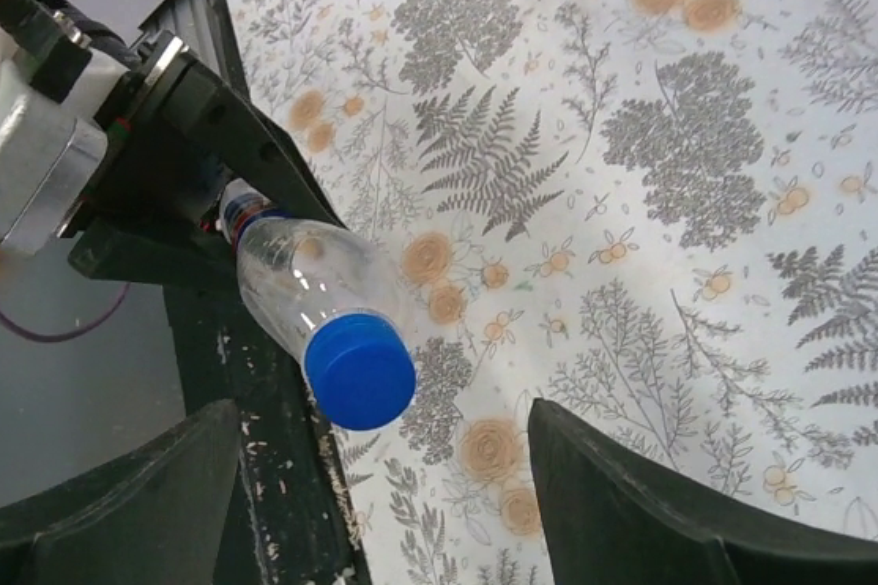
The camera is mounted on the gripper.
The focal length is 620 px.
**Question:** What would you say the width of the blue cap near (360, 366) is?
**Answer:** 2.9 centimeters

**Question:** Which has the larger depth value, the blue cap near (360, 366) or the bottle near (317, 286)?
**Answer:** The bottle

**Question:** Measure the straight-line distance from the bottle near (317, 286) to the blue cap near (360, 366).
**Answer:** 4.0 centimeters

